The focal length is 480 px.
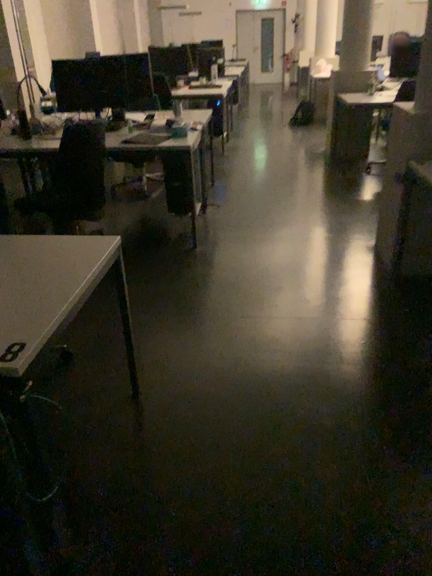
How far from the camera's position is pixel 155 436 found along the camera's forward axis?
1870 mm

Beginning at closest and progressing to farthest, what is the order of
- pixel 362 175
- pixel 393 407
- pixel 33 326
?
1. pixel 33 326
2. pixel 393 407
3. pixel 362 175

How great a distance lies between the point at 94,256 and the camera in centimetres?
161

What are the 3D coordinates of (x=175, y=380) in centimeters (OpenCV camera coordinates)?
(-18, 44, 217)

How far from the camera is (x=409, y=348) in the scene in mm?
2309

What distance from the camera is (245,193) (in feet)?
14.9

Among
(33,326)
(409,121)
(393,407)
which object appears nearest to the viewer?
(33,326)

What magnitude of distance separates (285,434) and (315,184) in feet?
11.0

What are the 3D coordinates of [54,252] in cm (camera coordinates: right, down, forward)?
(-56, -10, 167)

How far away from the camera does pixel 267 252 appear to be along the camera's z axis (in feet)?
11.1

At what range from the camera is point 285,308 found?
2.68 m

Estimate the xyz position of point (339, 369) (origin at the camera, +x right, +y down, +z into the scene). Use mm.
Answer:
(570, 399, 2193)

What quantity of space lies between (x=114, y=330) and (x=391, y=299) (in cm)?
155

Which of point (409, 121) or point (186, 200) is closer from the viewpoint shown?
point (409, 121)

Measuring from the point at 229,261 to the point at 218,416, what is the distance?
1.49m

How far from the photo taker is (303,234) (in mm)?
3643

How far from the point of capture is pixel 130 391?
211 centimetres

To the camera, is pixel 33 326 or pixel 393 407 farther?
pixel 393 407

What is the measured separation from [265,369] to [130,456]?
0.74 m

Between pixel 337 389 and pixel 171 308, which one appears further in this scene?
pixel 171 308

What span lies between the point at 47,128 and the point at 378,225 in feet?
8.84

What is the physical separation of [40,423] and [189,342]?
4.21 feet

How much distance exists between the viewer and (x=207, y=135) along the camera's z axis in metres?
3.92
